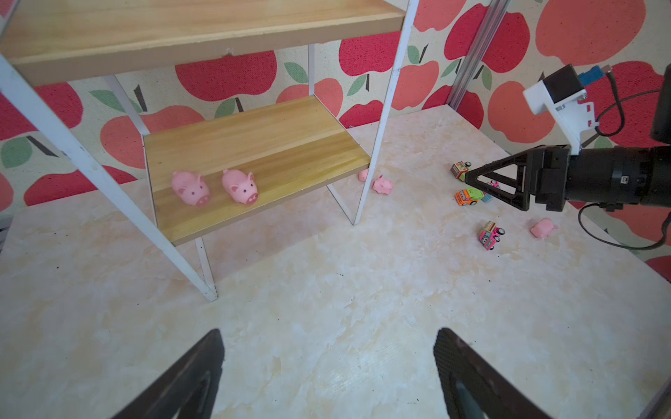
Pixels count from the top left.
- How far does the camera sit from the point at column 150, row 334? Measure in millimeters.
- I'd say 346 millimeters.
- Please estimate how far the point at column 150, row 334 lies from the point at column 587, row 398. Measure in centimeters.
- About 64.3 centimeters, straight-line.
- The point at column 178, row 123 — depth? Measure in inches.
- Depth: 19.2 inches.
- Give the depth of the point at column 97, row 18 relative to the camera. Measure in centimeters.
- The camera is 16.2 centimeters from the point at column 97, row 18.
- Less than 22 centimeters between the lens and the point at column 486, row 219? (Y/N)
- N
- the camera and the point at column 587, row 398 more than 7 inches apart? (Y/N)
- Y
